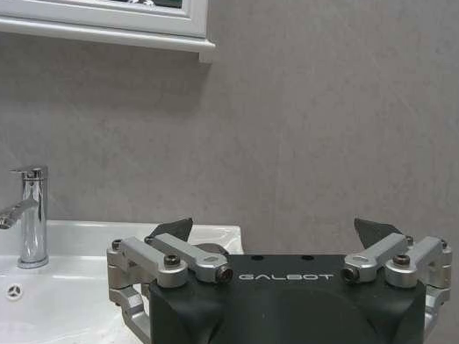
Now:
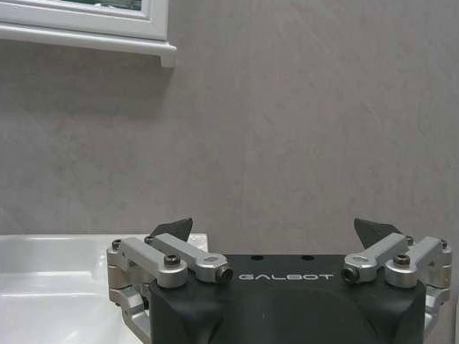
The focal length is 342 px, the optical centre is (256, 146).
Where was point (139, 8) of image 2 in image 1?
[177, 2]
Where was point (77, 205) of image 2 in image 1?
[119, 195]
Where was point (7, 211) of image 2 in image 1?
[56, 198]
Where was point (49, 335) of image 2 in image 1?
[96, 315]
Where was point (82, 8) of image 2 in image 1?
[126, 6]
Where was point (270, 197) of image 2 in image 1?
[303, 193]
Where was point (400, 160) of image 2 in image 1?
[436, 158]
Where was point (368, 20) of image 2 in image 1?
[407, 14]
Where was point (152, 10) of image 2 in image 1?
[192, 9]
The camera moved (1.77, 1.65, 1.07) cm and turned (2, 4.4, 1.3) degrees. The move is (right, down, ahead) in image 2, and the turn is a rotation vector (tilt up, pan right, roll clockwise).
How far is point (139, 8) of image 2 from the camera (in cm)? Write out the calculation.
Same point in image 1: (177, 2)
Lens distortion: small
Corrected for the turn = (177, 2) rotated by (-2, -4.4, -1.3) degrees = (147, 15)
Shift in x = 147 - 139 = 8 px, too small to triangulate
Depth by eye ≈ 64.5 cm
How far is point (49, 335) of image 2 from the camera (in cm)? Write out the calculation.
Same point in image 1: (96, 315)
Lens distortion: small
Corrected for the turn = (96, 315) rotated by (-2, -4.4, -1.3) degrees = (64, 342)
Shift in x = 64 - 49 = 15 px
Pixels from centre = 64 - 256 = -192 px
Depth = (focal length × move right - pixels from centre × move ahead) / shift = (342 × 1.77 - (-192) × 1.07) / 15 = (605.34 - (-205.44)) / 15 = 810.78 / 15 = 54.1 cm
